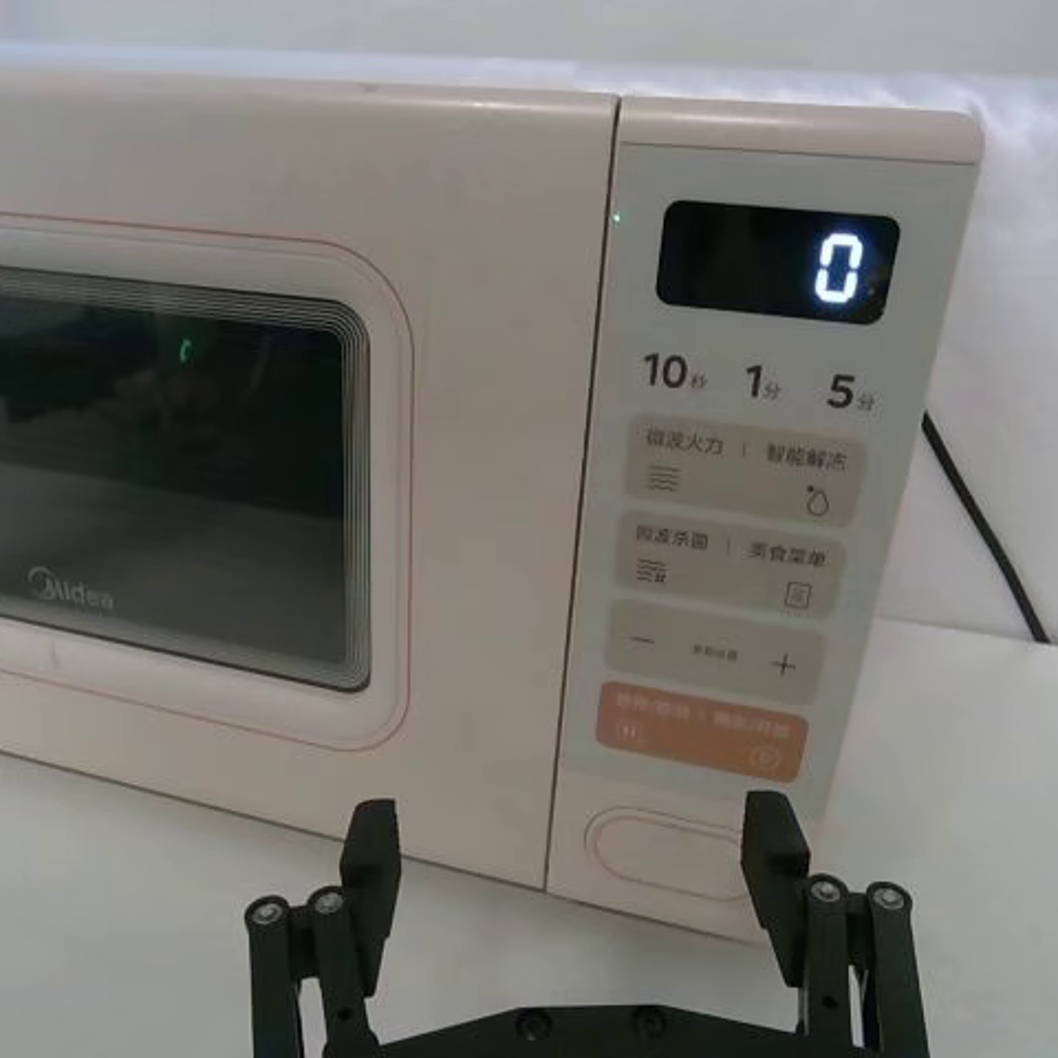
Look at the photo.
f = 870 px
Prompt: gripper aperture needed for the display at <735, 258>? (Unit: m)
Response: About 0.023 metres, judging by the image.

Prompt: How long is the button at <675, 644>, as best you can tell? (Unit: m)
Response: around 0.058 metres

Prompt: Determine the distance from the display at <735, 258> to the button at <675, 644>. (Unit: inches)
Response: Around 4.1 inches.

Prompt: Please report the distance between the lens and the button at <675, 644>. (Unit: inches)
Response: 9.6 inches from the camera.

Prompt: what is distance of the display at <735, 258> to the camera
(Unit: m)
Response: 0.204 metres or so.

